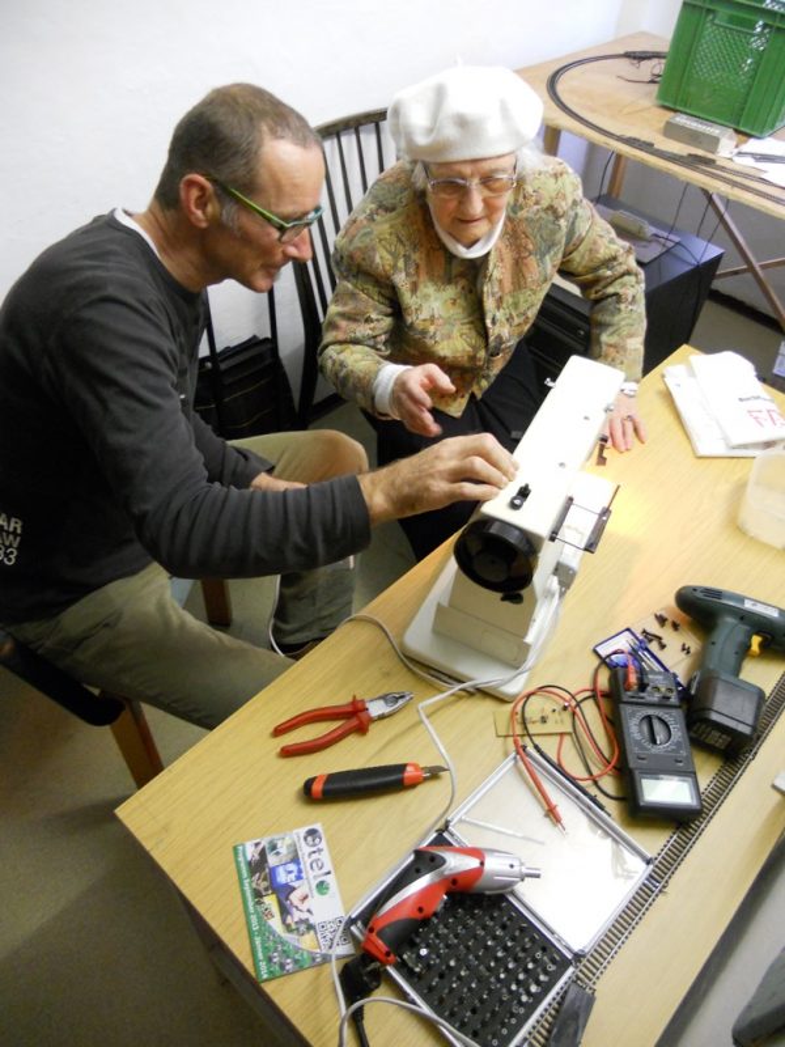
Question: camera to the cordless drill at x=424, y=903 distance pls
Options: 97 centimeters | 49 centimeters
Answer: 97 centimeters

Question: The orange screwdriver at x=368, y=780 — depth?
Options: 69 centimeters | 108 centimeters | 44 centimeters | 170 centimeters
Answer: 108 centimeters

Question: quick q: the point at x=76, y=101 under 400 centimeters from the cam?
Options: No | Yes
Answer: Yes

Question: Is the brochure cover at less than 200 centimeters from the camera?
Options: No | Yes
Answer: Yes

